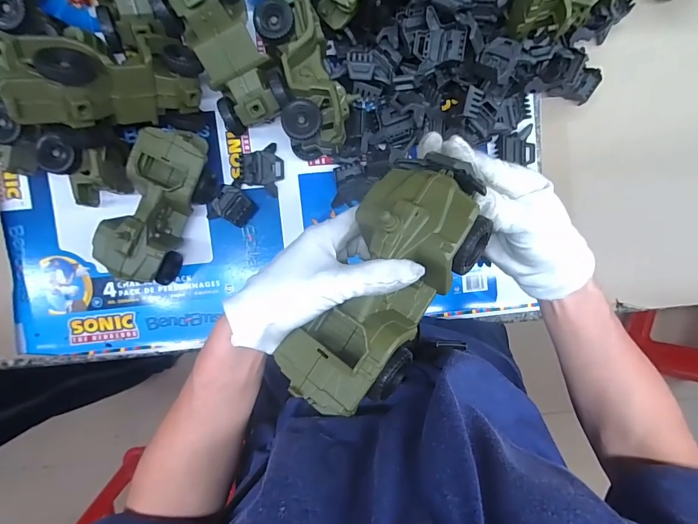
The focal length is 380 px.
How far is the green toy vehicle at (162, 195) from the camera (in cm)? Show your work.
Opposite edges: (165, 129), (128, 281)
True size ~ 19.1 cm
Size in the image = sqrt((165 - 128)**2 + (281 - 129)**2) = 156 px
Depth = focal length * true size / size in the image = 380 * 19.1 / 156 = 46.5 cm
